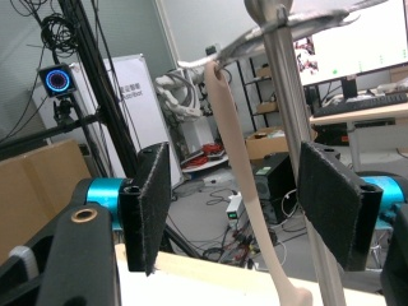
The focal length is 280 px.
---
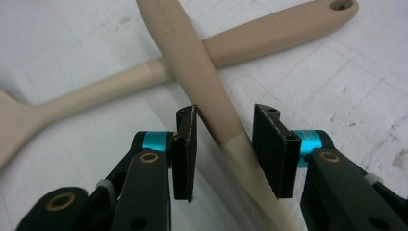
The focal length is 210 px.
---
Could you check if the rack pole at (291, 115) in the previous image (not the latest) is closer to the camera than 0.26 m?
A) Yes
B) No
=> A)
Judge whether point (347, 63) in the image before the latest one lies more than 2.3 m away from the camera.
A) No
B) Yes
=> A)
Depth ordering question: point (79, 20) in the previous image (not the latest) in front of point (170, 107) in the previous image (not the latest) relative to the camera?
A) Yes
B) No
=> A)
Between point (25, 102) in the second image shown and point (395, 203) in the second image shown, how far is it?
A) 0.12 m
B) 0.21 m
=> B)
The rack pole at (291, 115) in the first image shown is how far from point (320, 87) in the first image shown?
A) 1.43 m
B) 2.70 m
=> B)
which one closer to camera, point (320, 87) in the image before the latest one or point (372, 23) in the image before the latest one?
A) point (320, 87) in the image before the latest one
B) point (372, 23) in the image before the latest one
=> B)
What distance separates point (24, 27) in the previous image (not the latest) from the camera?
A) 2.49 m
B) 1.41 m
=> A)
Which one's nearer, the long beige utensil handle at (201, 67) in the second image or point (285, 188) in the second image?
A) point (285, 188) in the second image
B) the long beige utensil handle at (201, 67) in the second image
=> A)
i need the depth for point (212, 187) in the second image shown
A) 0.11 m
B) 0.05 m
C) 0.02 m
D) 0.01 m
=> A)
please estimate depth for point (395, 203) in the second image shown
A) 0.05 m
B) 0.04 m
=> A)
